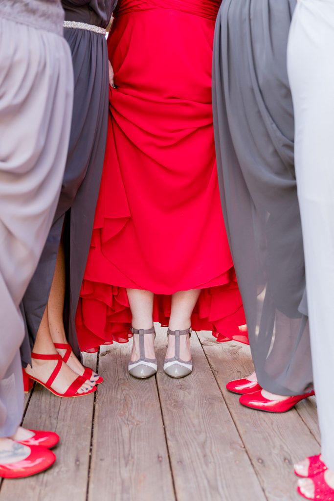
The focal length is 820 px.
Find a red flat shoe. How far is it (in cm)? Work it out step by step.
Position in the image: (270, 403)
Edge pixels: (240, 401), (314, 394)
Apparent span = sqrt((314 - 240)**2 + (401 - 394)**2) = 74 px
Actual span ~ 21.5 cm
Distance = focal length * actual span / apparent span = 820 * 21.5 / 74 = 238.2 cm
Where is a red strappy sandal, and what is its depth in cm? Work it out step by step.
Position in the image: (53, 376)
Edge pixels: (23, 369), (92, 392)
Apparent span = sqrt((92 - 23)**2 + (392 - 369)**2) = 73 px
Actual span ~ 21.8 cm
Distance = focal length * actual span / apparent span = 820 * 21.8 / 73 = 244.9 cm
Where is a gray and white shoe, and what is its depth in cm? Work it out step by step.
Position in the image: (143, 361)
Edge pixels: (142, 378), (143, 329)
Apparent span = sqrt((143 - 142)**2 + (378 - 329)**2) = 49 px
Actual span ~ 16.2 cm
Distance = focal length * actual span / apparent span = 820 * 16.2 / 49 = 271.1 cm
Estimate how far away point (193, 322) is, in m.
2.783
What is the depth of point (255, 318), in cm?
237.9
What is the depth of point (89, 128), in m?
2.401
